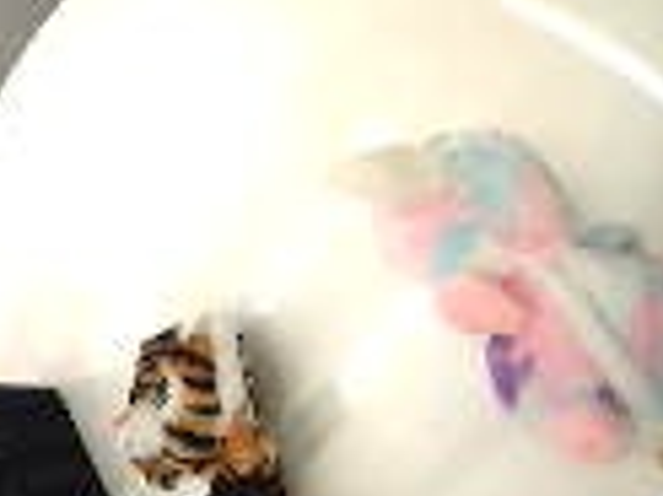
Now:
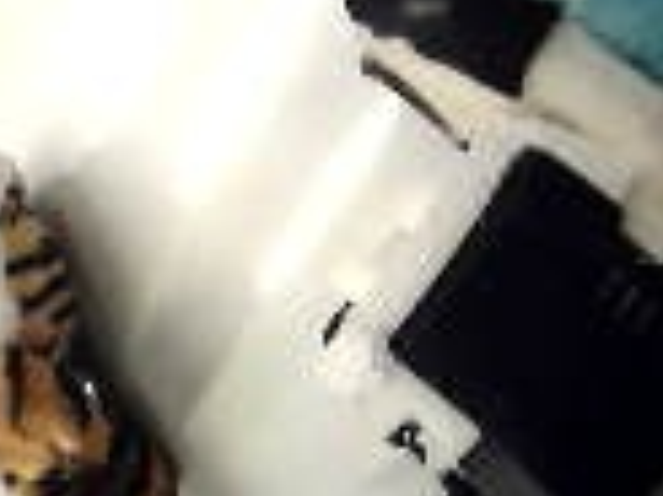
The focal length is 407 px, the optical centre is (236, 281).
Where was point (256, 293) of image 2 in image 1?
[353, 401]
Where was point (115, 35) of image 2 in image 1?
[294, 267]
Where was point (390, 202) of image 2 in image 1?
[416, 364]
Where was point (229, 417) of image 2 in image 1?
[329, 467]
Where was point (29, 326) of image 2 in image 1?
[247, 403]
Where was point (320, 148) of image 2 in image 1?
[388, 339]
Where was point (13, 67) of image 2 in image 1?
[224, 264]
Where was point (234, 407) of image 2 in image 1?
[333, 460]
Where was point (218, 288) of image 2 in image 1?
[334, 397]
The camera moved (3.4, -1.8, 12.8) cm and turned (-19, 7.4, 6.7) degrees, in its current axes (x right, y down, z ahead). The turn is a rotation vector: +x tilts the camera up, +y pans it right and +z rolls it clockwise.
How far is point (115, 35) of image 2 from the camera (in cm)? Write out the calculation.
Same point in image 1: (294, 267)
Lens distortion: too large to triangulate
Estimated depth ≈ 10.7 cm
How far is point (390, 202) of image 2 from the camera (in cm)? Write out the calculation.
Same point in image 1: (416, 364)
Lens distortion: too large to triangulate
Estimated depth ≈ 8.6 cm
